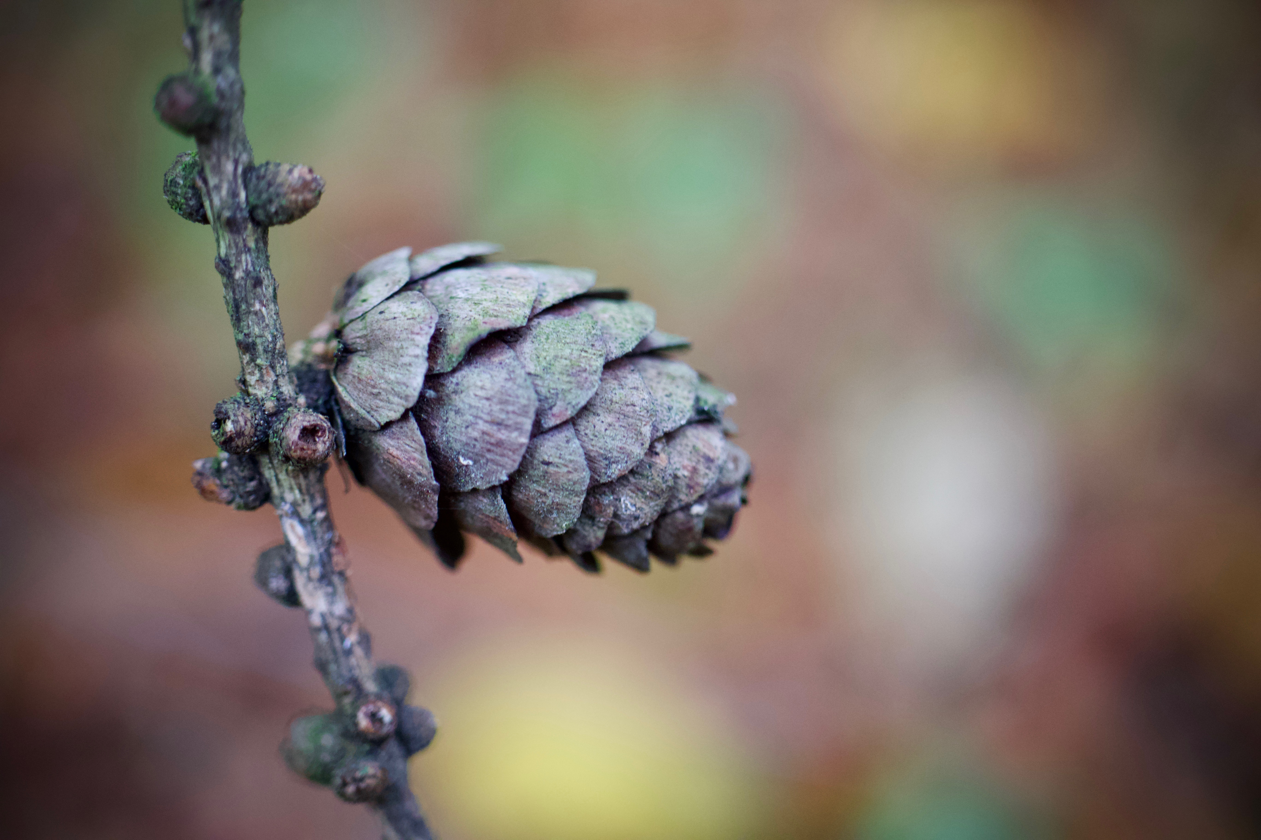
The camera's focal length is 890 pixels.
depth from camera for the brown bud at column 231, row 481 Around 61 mm.
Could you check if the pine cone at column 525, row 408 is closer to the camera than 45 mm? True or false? False
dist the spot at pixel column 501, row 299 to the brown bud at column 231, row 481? I get 22 mm.
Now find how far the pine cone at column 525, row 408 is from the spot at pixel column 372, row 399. Just about 10 mm.
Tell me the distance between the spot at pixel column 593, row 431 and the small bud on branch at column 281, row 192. 26 mm or so.
